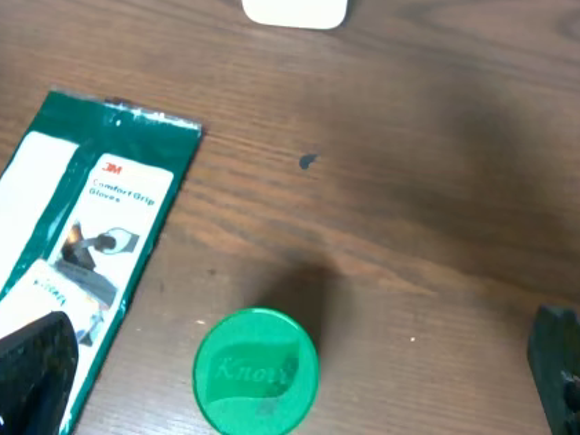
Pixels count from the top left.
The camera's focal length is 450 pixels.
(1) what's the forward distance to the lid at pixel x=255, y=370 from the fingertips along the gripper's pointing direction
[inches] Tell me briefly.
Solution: About 3.7 inches along the axis.
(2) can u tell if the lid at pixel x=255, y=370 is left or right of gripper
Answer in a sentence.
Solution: That's left.
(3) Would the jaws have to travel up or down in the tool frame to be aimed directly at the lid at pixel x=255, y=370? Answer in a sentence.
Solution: It's down.
